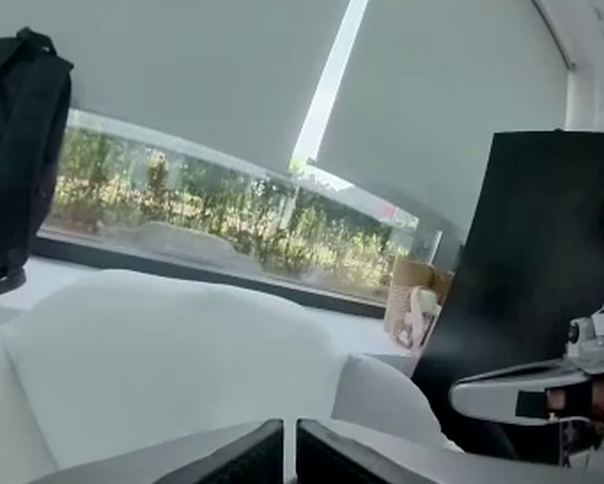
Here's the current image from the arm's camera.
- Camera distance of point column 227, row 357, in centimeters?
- 32.2 centimeters.
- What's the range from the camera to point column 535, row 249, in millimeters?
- 487 millimeters.
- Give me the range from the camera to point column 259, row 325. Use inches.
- 14.4 inches.
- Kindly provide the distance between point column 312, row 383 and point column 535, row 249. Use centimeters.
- 55.6 centimeters.
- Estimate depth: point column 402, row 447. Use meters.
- 0.064 meters.
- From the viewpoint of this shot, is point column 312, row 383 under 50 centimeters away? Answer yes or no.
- Yes.
